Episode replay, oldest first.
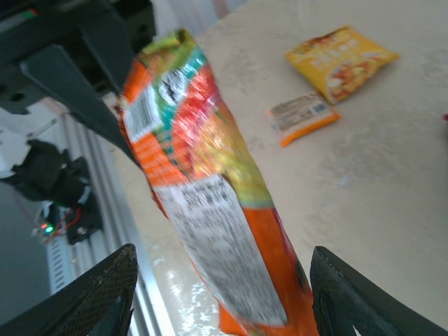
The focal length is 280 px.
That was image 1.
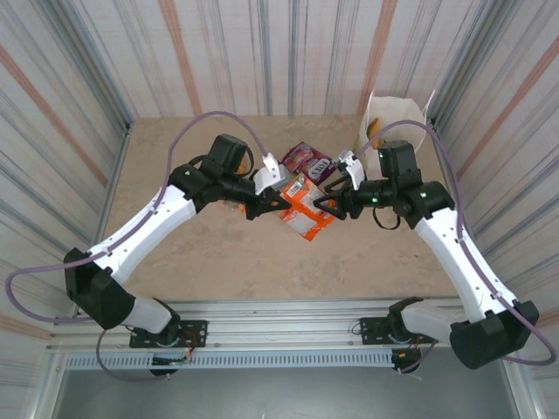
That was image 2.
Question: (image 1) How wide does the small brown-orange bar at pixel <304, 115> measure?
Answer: 9.3 centimeters

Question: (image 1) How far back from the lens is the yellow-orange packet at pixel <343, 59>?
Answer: 47.1 centimeters

